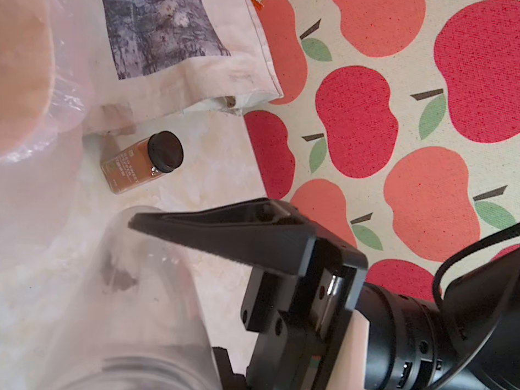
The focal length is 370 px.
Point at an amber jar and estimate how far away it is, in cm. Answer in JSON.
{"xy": [153, 157], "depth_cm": 40.8}
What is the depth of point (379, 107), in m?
0.638
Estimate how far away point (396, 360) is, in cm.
16.3
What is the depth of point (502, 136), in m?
0.547
